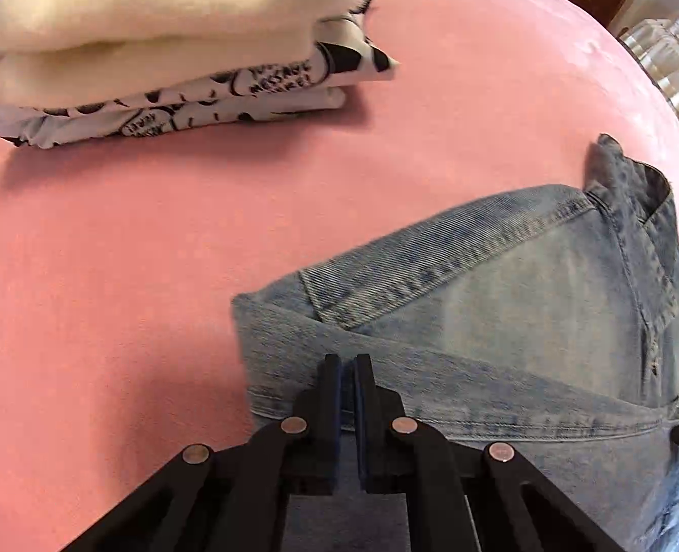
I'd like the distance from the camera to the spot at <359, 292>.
12.6 cm
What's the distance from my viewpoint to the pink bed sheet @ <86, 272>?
12.2 cm
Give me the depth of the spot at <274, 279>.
13.2 cm
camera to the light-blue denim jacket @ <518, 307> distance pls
13.4 cm
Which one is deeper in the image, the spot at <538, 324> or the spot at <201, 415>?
the spot at <538, 324>
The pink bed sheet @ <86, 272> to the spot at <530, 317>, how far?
22.5 cm
